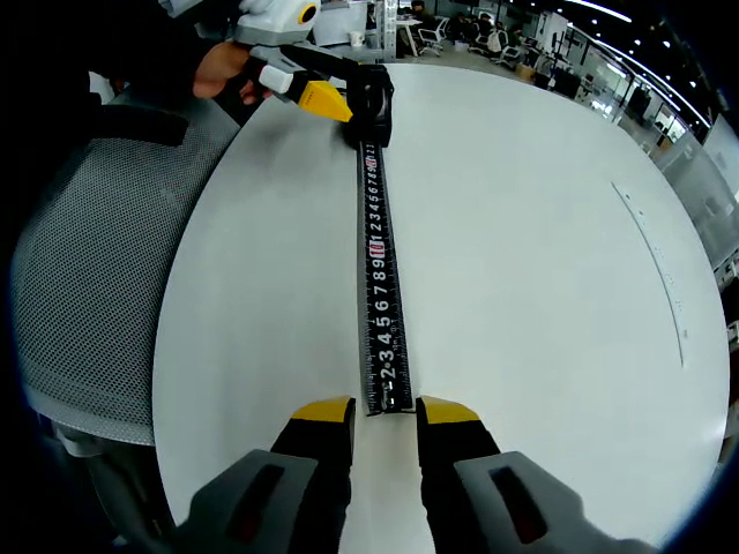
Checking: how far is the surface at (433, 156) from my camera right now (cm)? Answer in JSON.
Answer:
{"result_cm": 22.5}
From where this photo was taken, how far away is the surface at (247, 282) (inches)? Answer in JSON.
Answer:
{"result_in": 6.6}
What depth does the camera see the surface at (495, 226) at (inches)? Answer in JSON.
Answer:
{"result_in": 7.3}
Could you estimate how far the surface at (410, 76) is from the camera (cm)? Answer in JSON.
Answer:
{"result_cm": 36.0}
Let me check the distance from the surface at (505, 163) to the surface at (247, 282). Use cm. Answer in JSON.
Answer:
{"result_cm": 28.2}
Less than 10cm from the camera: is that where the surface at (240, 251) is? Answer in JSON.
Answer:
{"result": false}
